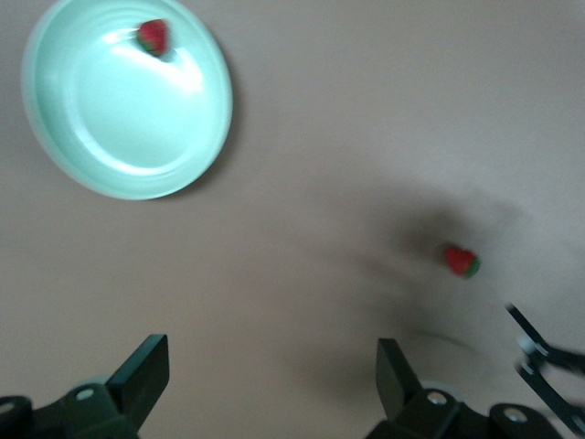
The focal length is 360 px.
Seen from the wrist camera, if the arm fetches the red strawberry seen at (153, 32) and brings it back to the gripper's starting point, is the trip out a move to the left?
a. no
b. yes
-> b
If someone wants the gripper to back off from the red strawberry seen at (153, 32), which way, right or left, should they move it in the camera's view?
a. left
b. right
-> b
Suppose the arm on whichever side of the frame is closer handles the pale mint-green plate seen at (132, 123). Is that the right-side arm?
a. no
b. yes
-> a
